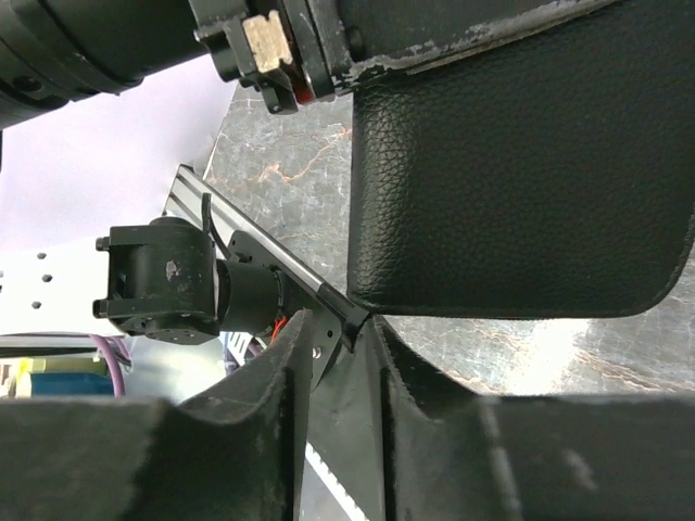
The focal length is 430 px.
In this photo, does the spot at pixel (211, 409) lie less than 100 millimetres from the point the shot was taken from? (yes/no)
Yes.
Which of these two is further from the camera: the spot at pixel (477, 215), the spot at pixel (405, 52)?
The spot at pixel (477, 215).
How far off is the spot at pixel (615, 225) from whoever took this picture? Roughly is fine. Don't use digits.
One hundred seventeen millimetres.
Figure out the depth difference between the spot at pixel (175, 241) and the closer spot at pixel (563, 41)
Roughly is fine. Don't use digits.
One hundred ninety-eight millimetres.
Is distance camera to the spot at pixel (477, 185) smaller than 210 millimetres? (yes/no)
Yes.
